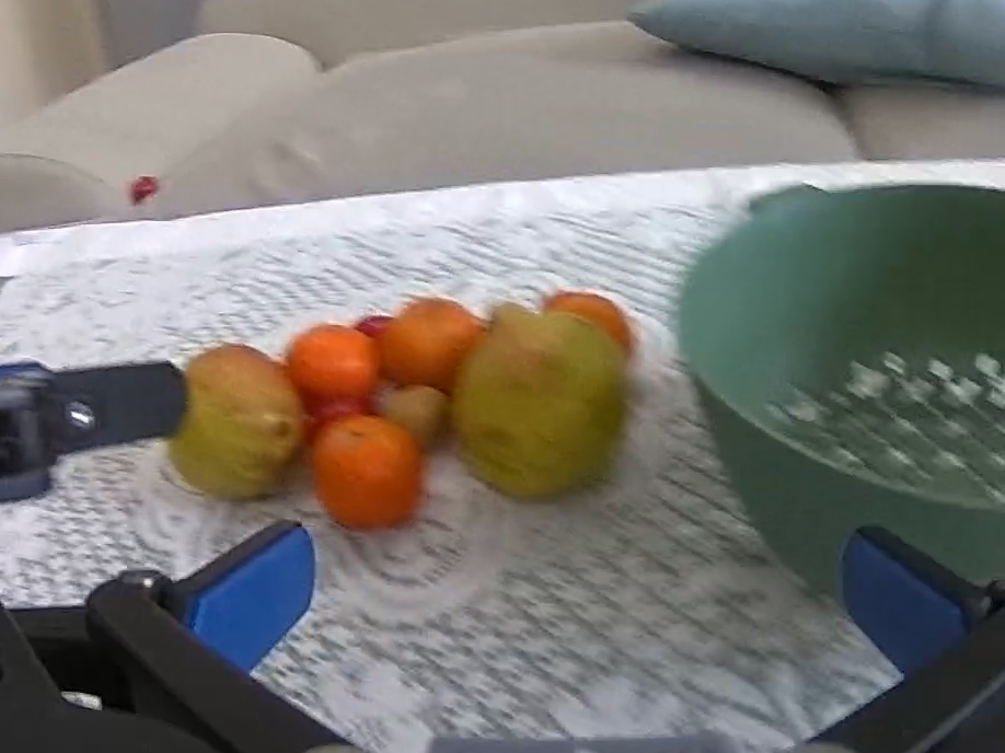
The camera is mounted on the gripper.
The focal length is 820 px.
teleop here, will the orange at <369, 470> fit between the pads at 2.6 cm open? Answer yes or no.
No
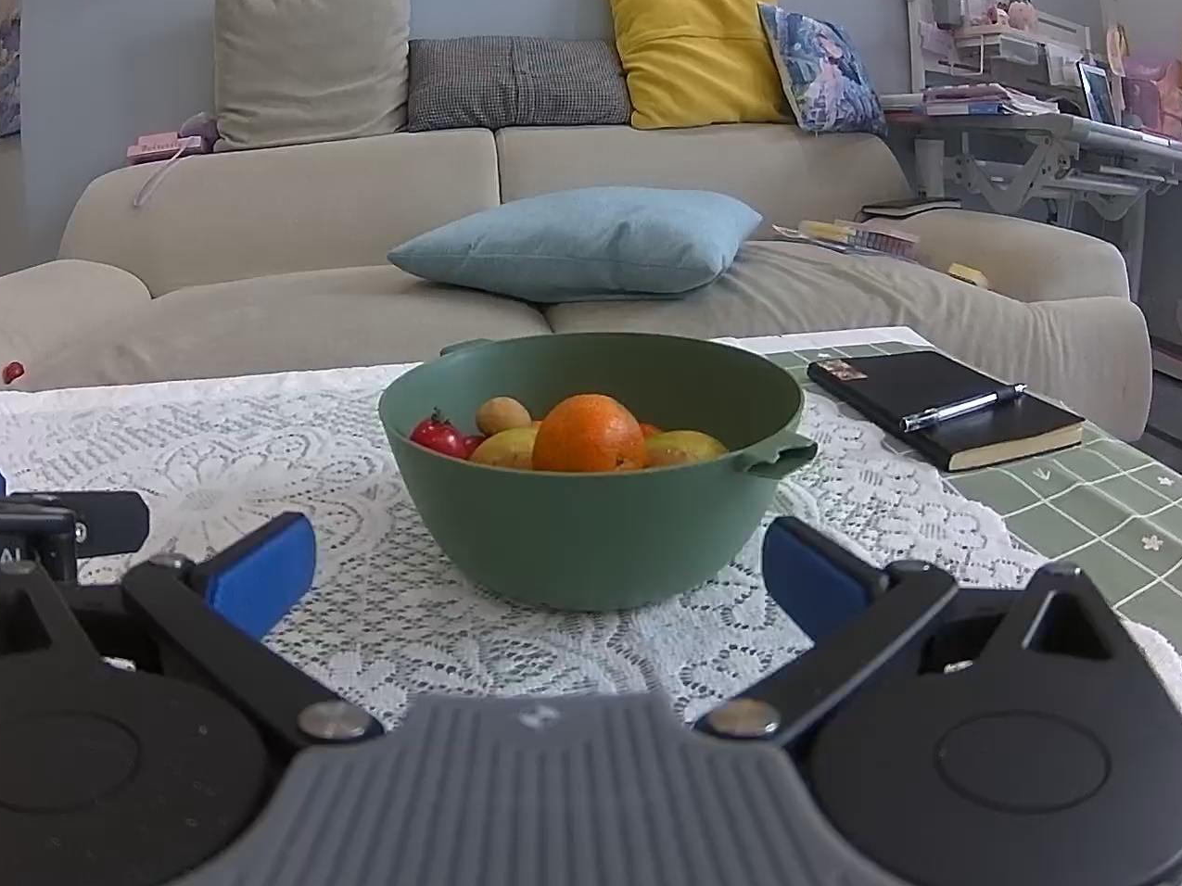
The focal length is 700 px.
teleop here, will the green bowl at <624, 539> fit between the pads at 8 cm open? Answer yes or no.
No
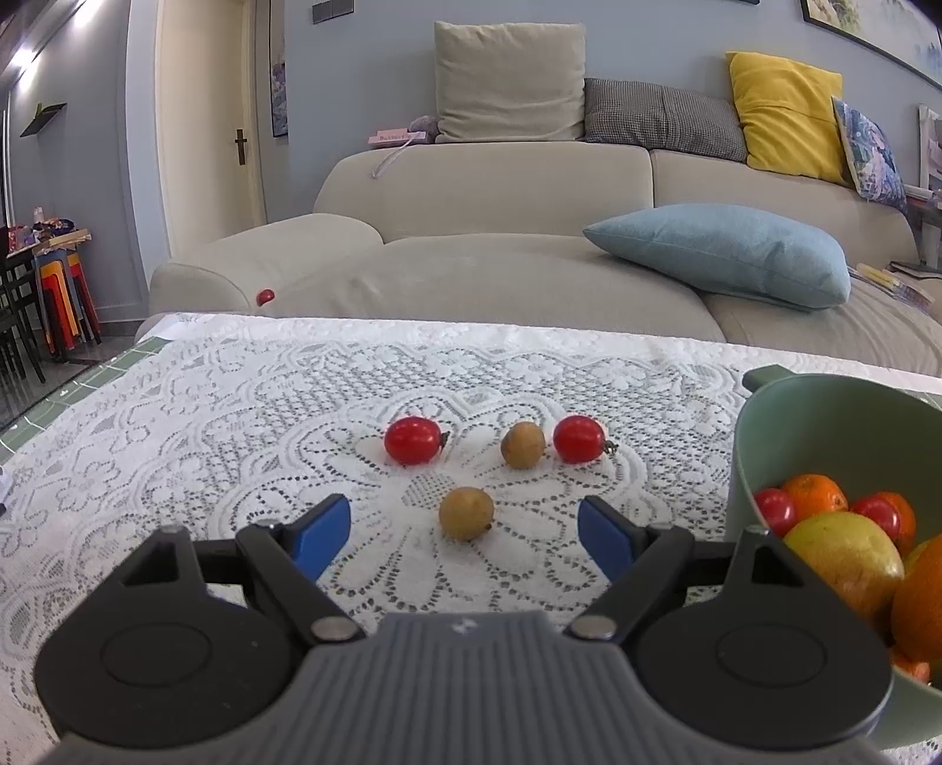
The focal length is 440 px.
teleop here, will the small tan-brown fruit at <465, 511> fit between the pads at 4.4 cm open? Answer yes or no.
Yes
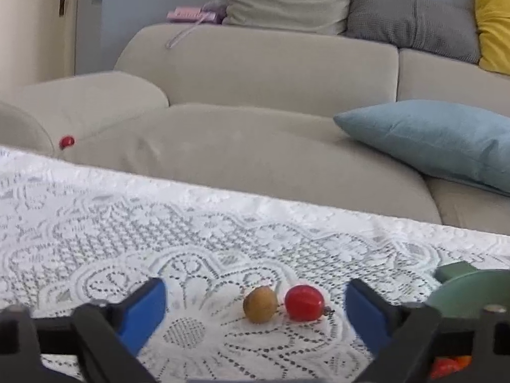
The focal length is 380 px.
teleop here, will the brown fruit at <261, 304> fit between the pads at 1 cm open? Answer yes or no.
No
